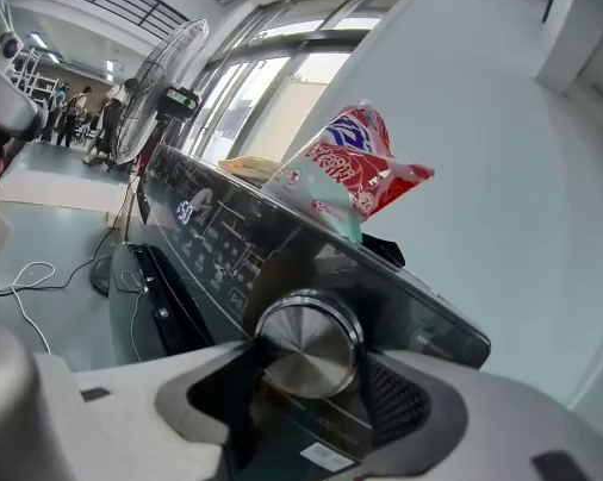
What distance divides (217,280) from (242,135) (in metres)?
2.091

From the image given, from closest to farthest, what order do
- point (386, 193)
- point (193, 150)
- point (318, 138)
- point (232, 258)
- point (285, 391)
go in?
1. point (285, 391)
2. point (232, 258)
3. point (386, 193)
4. point (318, 138)
5. point (193, 150)

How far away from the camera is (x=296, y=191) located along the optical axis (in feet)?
0.718

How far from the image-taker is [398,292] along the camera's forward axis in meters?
0.091

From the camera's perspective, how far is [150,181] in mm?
194

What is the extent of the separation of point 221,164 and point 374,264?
45.3 centimetres

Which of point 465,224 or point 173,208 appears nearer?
point 173,208

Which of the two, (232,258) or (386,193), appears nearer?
(232,258)

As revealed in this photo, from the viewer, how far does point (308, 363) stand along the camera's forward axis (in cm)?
7.8

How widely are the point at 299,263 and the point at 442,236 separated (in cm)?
82.4

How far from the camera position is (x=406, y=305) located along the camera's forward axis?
0.093 metres

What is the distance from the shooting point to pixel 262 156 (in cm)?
161.9

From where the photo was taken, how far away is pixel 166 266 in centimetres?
17.7

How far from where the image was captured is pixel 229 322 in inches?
5.18

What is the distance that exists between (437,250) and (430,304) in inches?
30.44

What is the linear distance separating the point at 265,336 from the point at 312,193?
16.1cm

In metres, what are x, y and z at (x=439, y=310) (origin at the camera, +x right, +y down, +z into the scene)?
(0.087, 0.042, 0.090)

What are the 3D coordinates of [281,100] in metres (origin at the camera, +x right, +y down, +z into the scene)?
(-0.209, -1.427, 1.611)

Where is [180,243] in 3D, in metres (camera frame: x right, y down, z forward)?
(-0.125, 0.001, 0.168)

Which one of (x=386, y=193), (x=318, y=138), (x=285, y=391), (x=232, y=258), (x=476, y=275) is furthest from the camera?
(x=476, y=275)

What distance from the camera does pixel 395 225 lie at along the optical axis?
76.8cm

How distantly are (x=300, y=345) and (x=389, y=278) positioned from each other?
59 mm

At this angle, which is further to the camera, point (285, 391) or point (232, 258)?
point (232, 258)
